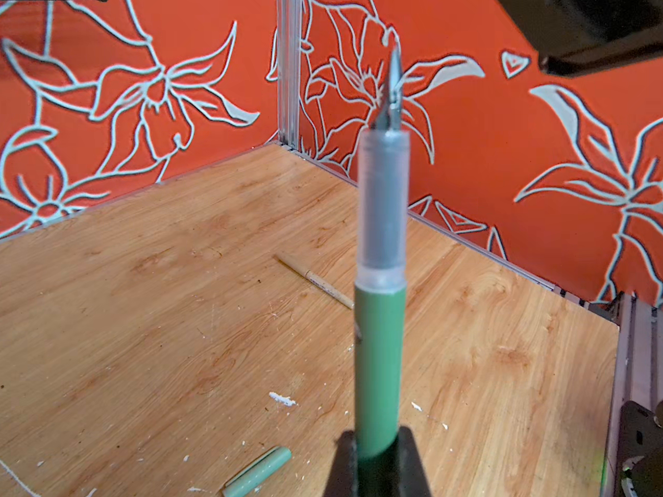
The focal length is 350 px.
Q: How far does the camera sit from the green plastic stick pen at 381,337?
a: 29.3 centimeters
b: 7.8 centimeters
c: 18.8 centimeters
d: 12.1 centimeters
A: b
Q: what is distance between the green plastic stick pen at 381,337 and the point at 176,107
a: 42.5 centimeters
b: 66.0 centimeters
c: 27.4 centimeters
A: b
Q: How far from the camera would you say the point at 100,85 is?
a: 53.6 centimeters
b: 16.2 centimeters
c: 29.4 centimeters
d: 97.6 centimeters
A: a
